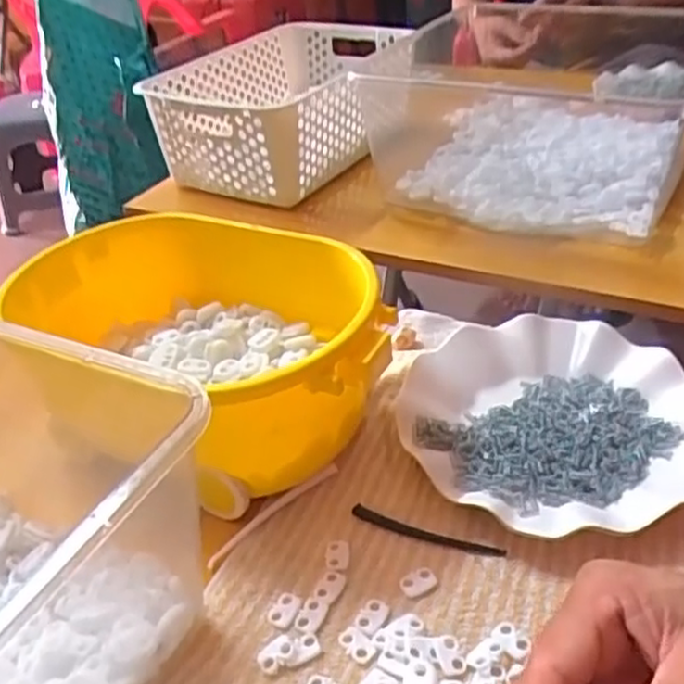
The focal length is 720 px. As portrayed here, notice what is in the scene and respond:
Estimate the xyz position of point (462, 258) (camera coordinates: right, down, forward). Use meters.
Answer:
(0.110, -0.077, 0.656)

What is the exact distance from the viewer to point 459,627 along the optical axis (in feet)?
1.136

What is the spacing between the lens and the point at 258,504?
16.32 inches

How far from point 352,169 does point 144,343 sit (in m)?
0.399

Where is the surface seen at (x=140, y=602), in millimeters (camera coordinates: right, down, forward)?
(-94, 122, 335)

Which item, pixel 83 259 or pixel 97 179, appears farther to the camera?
pixel 97 179

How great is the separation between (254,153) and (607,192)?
1.135 ft

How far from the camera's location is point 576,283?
600 mm

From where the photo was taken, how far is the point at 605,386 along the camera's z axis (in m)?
0.465

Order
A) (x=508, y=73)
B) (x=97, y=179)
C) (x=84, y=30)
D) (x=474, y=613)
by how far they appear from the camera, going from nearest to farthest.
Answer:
(x=474, y=613) < (x=508, y=73) < (x=84, y=30) < (x=97, y=179)

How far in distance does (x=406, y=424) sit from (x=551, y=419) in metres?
0.090

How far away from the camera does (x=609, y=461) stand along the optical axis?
0.405m

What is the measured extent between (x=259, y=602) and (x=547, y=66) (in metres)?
1.124

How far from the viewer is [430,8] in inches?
78.85

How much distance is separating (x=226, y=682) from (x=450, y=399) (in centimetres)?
22.2

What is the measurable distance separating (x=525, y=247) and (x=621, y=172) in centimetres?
14.4

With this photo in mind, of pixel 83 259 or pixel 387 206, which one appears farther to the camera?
pixel 387 206

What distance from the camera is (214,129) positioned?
0.714 meters

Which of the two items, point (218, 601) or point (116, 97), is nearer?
point (218, 601)

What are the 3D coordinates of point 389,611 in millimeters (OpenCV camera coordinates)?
(24, 134, 356)

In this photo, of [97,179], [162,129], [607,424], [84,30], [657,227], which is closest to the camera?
[607,424]

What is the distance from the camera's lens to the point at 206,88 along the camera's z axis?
0.844 metres

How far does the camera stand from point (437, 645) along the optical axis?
0.337 metres
